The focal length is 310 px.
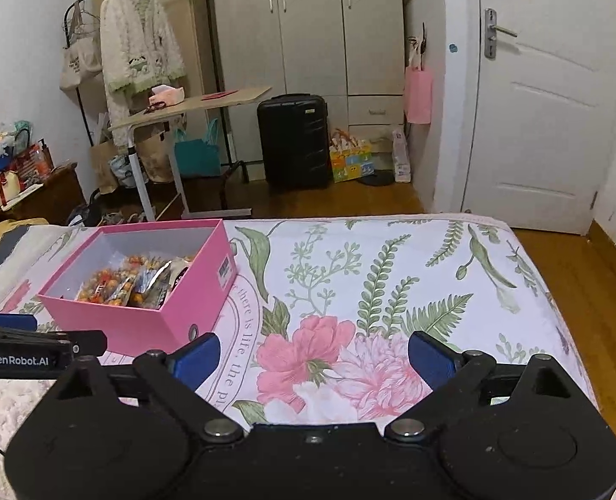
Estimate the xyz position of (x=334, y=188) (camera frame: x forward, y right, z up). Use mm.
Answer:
(1841, 152, 364)

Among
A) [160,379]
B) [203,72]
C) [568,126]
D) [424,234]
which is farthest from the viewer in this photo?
[203,72]

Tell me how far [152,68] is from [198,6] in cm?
50.2

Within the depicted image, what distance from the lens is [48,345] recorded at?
0.123 m

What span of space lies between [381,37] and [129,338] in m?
1.856

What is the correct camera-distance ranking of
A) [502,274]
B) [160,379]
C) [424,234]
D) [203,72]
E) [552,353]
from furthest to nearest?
1. [203,72]
2. [424,234]
3. [502,274]
4. [552,353]
5. [160,379]

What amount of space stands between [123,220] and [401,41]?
76.34 inches

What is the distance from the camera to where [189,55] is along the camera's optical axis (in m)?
1.562

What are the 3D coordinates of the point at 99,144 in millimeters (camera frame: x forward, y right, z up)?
(1608, -1317, 682)

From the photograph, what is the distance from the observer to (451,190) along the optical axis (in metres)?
1.346

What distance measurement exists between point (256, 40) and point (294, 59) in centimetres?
24.5

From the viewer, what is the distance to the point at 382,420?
0.299 meters

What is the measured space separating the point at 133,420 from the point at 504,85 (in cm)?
148.1

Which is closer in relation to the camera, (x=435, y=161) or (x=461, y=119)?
(x=461, y=119)

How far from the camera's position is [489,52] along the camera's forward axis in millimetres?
937

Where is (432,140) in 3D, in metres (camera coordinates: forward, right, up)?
(1.341, 0.576, 0.520)

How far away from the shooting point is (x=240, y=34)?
1456 mm

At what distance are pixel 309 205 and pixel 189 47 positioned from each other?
1.237 meters

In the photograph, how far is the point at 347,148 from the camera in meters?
1.799

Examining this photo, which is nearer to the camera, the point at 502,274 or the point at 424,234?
the point at 502,274

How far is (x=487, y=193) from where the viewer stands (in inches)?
51.54

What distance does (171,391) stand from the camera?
68 millimetres

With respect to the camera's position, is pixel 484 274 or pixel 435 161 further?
pixel 435 161
